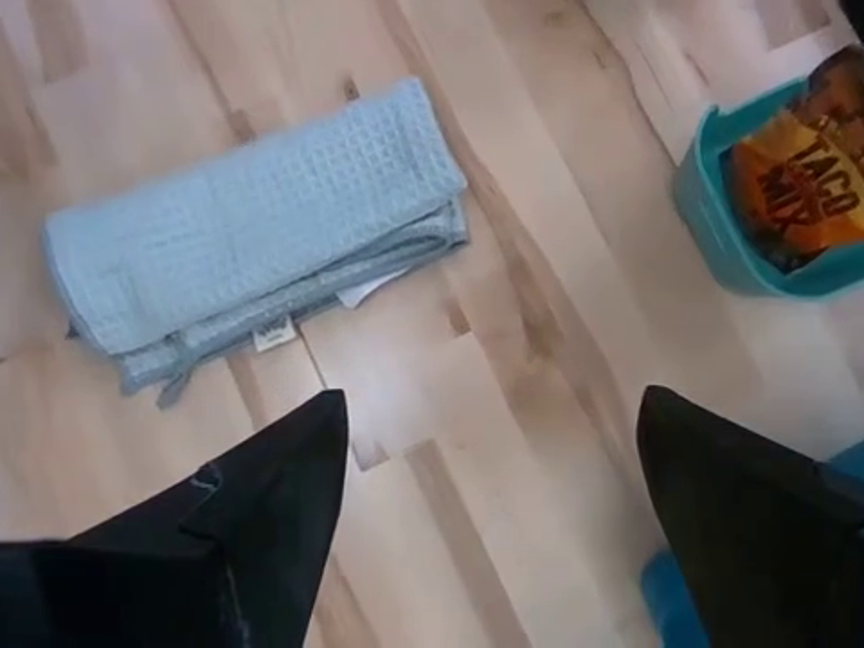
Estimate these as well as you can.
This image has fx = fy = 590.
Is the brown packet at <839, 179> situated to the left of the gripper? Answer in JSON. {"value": false}
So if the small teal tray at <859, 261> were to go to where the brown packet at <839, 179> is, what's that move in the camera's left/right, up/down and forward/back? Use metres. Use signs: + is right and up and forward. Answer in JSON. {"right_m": -0.039, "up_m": 0.030, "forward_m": -0.044}
